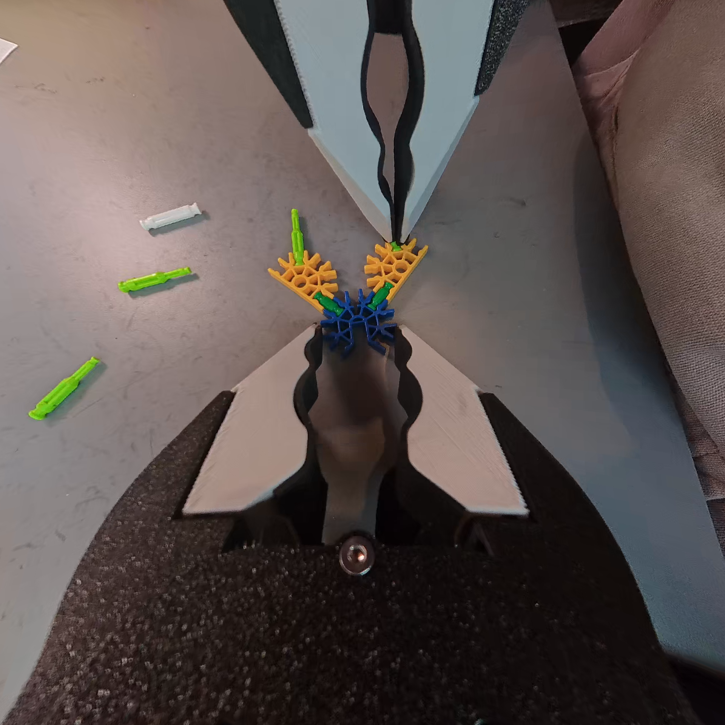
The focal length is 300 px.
**Question:** Any idea how far the surface at x=12, y=92 is from the surface at x=409, y=363? Measure in centimeters. Answer in JSON.
**Answer:** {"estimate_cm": 32.9}

**Question:** Any idea how far the surface at x=33, y=329 is from the surface at x=220, y=582? Measure in centimeters. Answer in JSON.
**Answer:** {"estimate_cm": 19.7}

**Question:** Any idea how far the surface at x=38, y=566 is from the surface at x=573, y=260? Measure in centimeters. Answer in JSON.
**Answer:** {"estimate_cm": 29.3}

